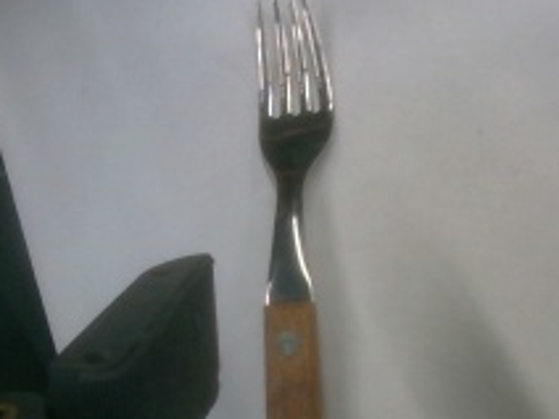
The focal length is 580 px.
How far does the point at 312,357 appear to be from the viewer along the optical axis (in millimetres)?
144

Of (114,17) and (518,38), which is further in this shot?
(114,17)

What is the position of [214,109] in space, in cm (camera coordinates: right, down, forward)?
(-2.0, -3.3, 19.6)

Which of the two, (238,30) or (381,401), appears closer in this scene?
(381,401)

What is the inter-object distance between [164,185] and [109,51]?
60 mm

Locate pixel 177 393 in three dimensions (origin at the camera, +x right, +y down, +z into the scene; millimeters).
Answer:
(-14, 27, 83)

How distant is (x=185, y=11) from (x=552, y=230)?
14.7 centimetres

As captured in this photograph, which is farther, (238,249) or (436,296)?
(238,249)

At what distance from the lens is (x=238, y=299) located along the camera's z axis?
0.557 feet

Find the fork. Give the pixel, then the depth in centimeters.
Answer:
[291,278], 15.7 centimeters

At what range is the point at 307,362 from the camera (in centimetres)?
14.3

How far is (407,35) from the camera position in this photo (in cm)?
18.5

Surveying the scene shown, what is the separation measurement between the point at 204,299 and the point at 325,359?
7.1cm

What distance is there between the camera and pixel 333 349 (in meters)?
0.16

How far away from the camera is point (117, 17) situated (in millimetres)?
223

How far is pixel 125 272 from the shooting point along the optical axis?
18.4 cm

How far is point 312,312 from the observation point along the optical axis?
0.15 m

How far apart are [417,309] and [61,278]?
11.3cm
